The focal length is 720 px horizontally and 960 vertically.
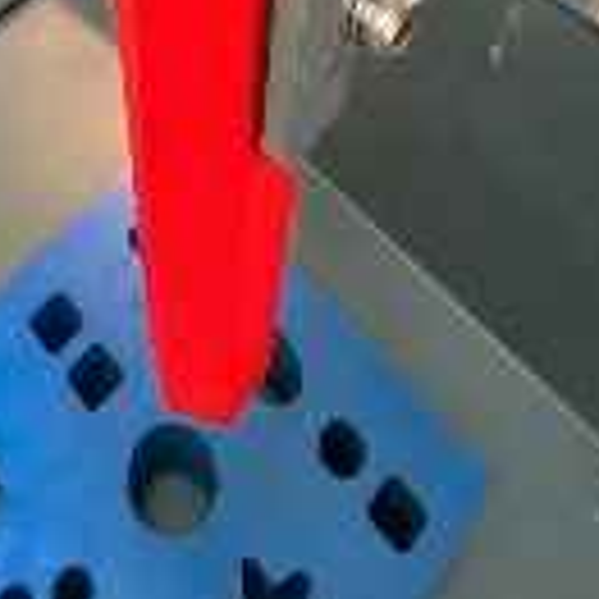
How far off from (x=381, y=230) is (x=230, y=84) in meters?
0.35

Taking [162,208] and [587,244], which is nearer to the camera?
[162,208]

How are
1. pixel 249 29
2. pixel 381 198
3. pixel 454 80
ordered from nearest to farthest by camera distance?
pixel 249 29
pixel 454 80
pixel 381 198

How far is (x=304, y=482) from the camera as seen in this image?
351 millimetres

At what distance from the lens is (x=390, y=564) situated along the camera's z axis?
0.34 meters

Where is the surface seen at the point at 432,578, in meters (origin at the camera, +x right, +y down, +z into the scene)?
(0.057, 0.092, 0.345)

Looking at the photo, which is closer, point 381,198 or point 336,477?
point 336,477

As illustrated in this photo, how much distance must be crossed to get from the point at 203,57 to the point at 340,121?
0.33 metres

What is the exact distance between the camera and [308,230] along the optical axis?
0.47 m

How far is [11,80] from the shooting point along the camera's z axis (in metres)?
0.48

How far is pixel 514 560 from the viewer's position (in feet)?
1.32

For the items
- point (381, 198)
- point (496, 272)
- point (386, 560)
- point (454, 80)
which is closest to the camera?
point (386, 560)

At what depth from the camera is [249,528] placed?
1.110ft

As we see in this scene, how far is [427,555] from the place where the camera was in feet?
1.14

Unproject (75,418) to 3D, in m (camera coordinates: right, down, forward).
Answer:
(-0.110, 0.044, 0.345)

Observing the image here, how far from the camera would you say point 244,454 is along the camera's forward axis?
0.35 m

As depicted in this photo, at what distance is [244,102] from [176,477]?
278mm

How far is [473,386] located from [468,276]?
0.05 metres

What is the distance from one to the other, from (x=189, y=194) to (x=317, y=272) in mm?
310

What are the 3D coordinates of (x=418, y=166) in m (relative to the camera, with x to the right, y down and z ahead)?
(0.068, -0.059, 0.428)

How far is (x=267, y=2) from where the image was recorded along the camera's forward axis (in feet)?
0.37

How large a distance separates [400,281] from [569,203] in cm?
11.3

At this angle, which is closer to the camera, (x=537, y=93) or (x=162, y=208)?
(x=162, y=208)
